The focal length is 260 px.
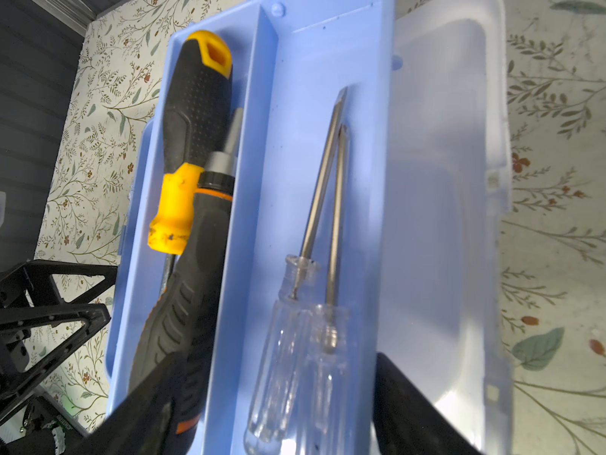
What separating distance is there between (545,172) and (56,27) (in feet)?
2.958

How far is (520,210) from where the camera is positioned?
19.7 centimetres

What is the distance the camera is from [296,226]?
128 millimetres

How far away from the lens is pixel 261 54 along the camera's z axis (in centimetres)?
13.7

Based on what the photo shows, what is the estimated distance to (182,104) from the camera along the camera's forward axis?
12.1 centimetres

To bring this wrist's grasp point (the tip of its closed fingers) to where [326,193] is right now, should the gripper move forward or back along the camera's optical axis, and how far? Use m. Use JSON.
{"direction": "forward", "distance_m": 0.029}

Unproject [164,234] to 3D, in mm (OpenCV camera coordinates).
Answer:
(-66, 3, 115)

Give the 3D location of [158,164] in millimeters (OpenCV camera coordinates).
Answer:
(-80, -32, 131)

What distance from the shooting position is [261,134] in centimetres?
13.7

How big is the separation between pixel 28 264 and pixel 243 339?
0.256m

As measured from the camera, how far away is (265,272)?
0.415 feet

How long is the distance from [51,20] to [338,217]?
0.838m

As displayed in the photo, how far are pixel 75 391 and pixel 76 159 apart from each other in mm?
398

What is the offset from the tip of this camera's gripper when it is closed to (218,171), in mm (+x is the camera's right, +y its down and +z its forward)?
(-30, -74, 26)

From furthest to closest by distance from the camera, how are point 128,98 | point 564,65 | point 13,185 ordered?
point 13,185, point 128,98, point 564,65

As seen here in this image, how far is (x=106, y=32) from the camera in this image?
19.26 inches

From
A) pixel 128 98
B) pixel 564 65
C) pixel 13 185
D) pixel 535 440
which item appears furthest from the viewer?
pixel 13 185

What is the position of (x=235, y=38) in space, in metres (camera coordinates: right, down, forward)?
(-0.042, -0.108, 0.150)

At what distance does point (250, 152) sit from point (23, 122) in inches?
27.63

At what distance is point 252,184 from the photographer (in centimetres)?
13.0

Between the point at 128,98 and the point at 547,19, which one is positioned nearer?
the point at 547,19

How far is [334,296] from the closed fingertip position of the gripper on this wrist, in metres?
0.035

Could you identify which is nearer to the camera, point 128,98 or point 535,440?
point 535,440

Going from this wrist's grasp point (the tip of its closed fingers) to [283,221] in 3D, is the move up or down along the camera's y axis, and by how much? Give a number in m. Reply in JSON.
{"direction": "up", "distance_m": 0.052}

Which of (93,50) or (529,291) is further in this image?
(93,50)

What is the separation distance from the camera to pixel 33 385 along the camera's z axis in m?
0.153

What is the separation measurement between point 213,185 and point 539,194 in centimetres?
21.9
